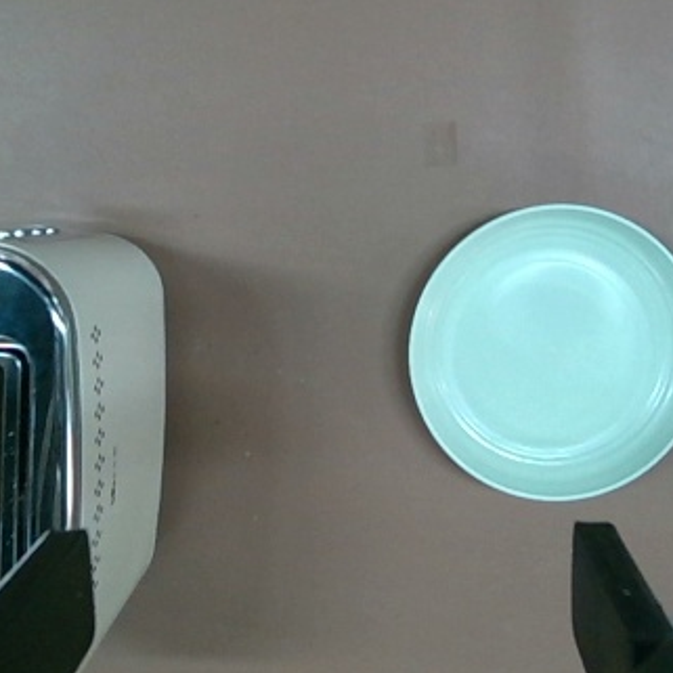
please estimate depth for the toaster at <26, 418>
No need to be exact. Reply in plain English.

The image puts the toaster at <26, 418> at a depth of 0.37 m.

The toaster at <26, 418>, left or right of the fingertips, and how much? No need to be exact. Reply in plain English.

The sideways correction needed to align the end effector with the toaster at <26, 418> is 0.16 m to the left.

